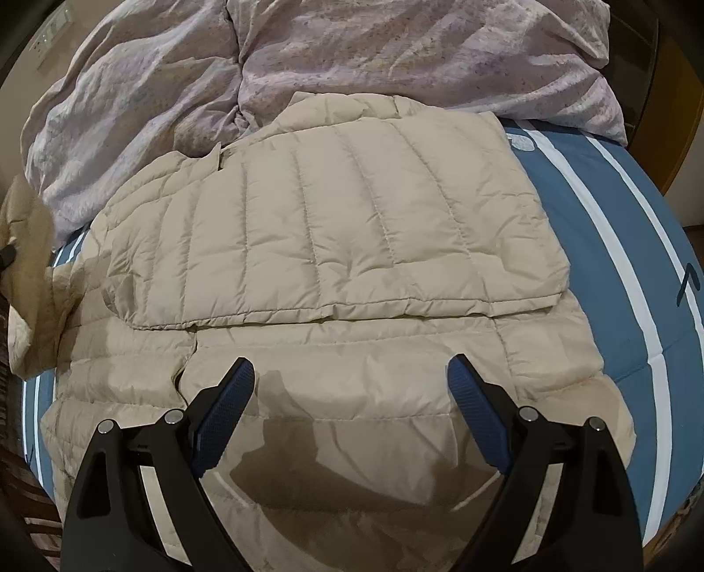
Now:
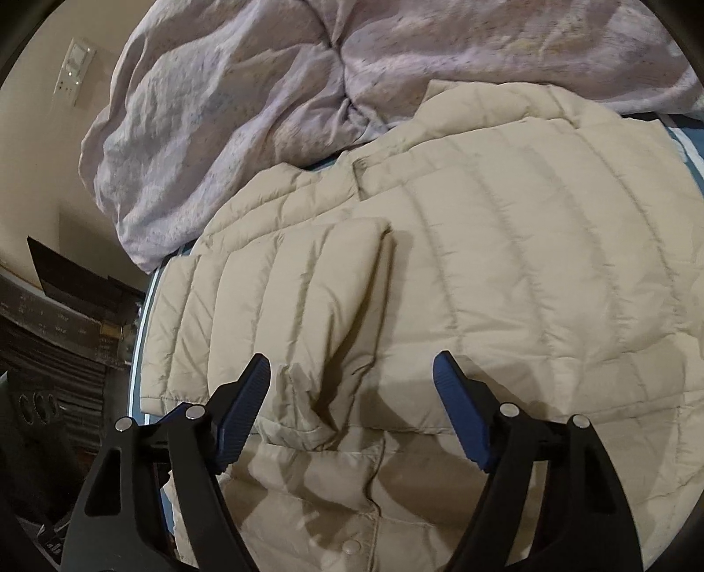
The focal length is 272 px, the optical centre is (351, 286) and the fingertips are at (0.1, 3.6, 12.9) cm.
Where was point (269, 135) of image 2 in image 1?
[172, 127]
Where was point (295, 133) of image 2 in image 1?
[190, 128]
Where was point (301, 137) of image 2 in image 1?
[194, 131]
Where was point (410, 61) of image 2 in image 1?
[286, 77]
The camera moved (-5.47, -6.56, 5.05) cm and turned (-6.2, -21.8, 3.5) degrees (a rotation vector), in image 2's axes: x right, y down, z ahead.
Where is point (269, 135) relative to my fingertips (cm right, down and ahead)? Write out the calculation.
In image 1: (172, 127)
Lens distortion: too large to triangulate
Depth: about 26.4 cm
Right of the camera: about -9.2 cm
Down from the camera: about -17.1 cm
Offset = (right, down, depth) - fingertips = (-9.2, -17.1, 26.4) - (0.1, 3.6, 12.9) = (-9.3, -20.7, 13.5) cm
Would the fingertips close on that exact spot? no
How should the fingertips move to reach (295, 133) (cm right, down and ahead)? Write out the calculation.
In image 1: (190, 128)
Lens distortion: too large to triangulate
Depth: about 25.8 cm
Right of the camera: about -6.1 cm
Down from the camera: about -16.6 cm
Offset = (right, down, depth) - fingertips = (-6.1, -16.6, 25.8) - (0.1, 3.6, 12.9) = (-6.2, -20.2, 12.9) cm
Would the fingertips close on that exact spot? no
